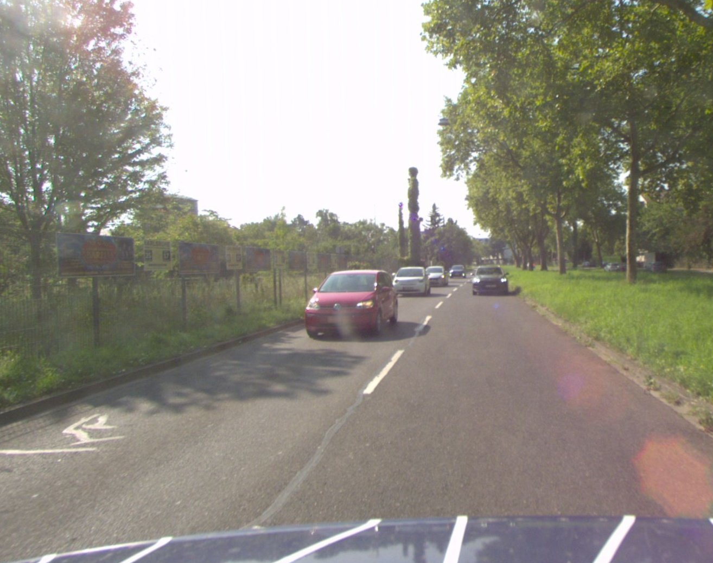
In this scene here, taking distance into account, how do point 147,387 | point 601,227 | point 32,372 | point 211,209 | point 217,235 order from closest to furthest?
point 32,372 < point 147,387 < point 217,235 < point 211,209 < point 601,227

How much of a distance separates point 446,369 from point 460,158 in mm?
28958

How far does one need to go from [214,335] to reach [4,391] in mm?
4852

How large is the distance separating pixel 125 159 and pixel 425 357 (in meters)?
12.7

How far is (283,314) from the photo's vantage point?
15481 millimetres

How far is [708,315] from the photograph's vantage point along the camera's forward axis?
8.71 metres

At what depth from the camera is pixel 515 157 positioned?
34424mm

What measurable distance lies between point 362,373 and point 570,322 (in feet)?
18.3

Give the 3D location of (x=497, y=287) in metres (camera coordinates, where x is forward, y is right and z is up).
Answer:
(24.74, 7.52, -0.34)

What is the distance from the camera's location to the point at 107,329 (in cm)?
984

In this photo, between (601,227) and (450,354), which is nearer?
(450,354)

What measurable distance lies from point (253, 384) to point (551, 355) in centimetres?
488

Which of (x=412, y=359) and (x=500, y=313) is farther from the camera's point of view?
(x=500, y=313)

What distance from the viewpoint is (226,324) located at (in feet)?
41.5

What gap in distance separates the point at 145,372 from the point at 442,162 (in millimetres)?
27209

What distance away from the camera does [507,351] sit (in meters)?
8.91

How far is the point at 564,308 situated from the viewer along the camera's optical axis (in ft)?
42.0

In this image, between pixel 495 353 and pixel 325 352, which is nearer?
pixel 495 353

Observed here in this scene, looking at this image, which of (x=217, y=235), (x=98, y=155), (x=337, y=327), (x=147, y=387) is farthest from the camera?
(x=217, y=235)

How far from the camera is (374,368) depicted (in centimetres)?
825

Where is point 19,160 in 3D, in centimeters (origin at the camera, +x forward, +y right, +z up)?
(1767, -989, 371)

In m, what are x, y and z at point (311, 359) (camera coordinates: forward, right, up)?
(9.36, -0.67, -1.41)

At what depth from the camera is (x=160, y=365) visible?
350 inches
